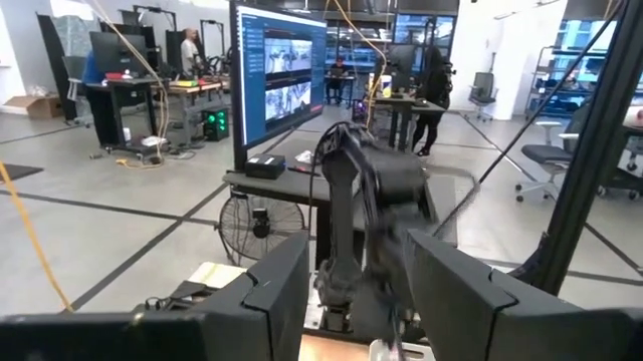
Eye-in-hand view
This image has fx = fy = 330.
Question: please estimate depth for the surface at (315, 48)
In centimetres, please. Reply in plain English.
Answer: Close to 140 centimetres.

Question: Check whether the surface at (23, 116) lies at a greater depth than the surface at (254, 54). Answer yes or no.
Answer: yes

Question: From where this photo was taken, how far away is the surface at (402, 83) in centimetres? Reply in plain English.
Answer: About 364 centimetres from the camera.

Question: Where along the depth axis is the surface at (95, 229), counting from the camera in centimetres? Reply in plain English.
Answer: Looks like 263 centimetres.

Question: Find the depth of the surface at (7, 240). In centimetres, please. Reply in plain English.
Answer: Maybe 244 centimetres.

